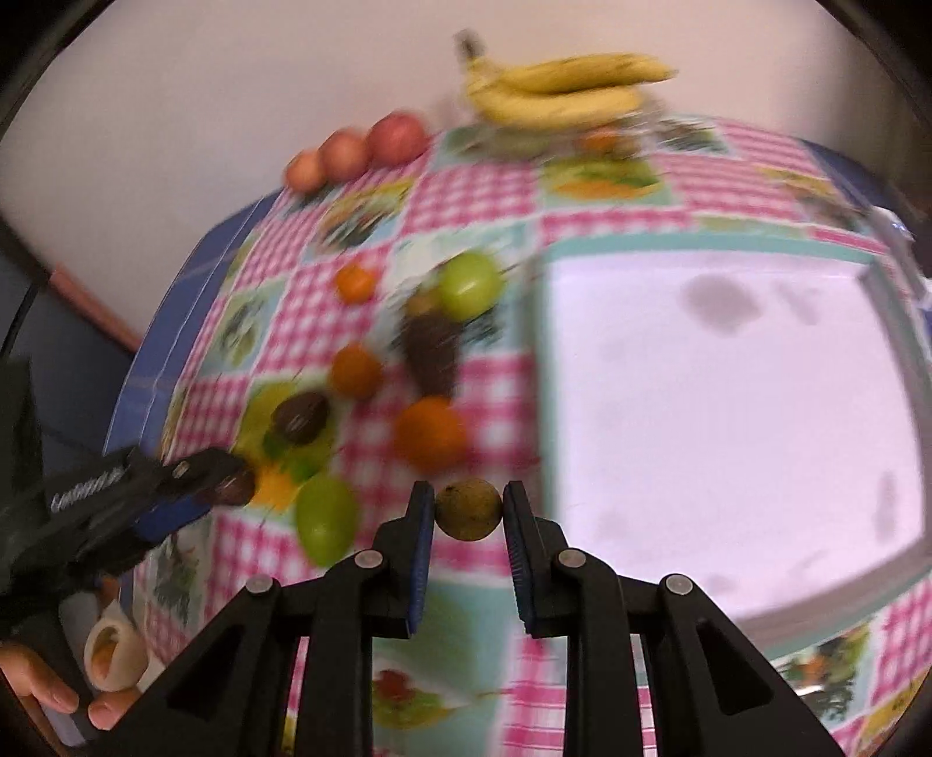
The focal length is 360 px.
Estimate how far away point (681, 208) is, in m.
0.207
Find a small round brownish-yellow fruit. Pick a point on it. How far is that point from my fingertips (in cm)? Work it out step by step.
Where the fingertips would meet: pixel (467, 498), depth ≈ 12.9 cm
Small round brownish-yellow fruit: pixel (467, 513), depth ≈ 11.7 cm
Forward = object depth − fingertip depth = 11.7 − 12.9 = -1.2 cm
Right of the fingertips ≈ 0.0 cm
Down from the fingertips ≈ 0.2 cm
Straight-line distance = √(forward² + right² + down²) = √((-1.2)² + 0.0² + 0.2²) = 1.2 cm
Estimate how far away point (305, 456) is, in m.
0.224
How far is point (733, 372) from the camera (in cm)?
15.7
